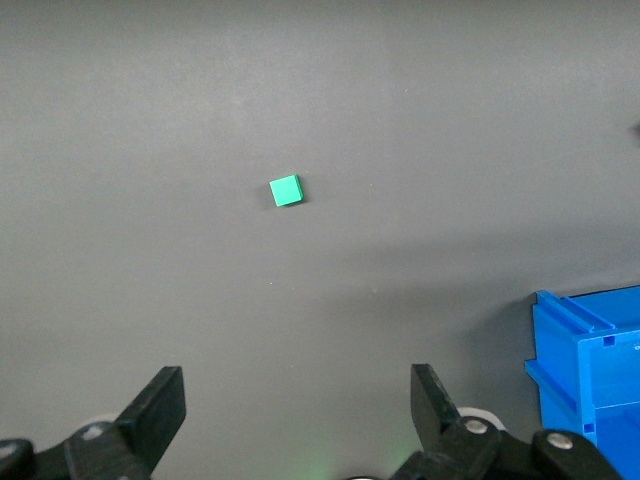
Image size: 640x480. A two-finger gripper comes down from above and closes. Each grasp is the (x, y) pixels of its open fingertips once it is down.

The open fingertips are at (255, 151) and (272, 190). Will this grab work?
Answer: No

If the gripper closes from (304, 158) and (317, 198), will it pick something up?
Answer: No

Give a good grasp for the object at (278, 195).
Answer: [[269, 195], [306, 183]]

